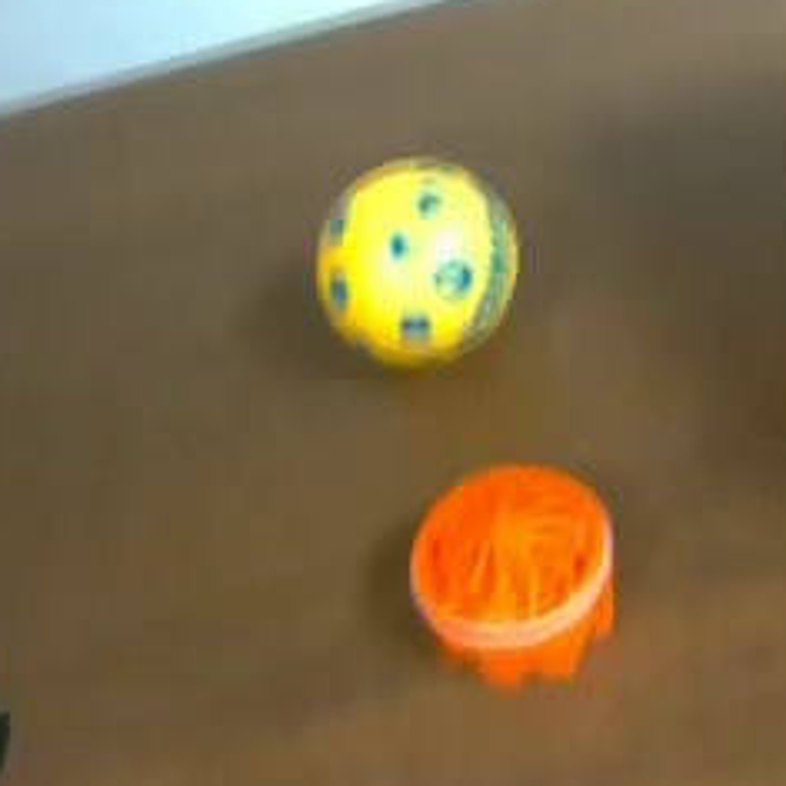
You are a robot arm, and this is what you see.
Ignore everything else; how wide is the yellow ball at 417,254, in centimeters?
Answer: 6.4cm
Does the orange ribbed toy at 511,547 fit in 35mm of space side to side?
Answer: nope
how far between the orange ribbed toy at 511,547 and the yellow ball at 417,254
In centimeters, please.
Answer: 10.0cm
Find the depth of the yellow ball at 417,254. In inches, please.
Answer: 13.1in
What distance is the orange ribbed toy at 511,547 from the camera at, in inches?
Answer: 10.8in
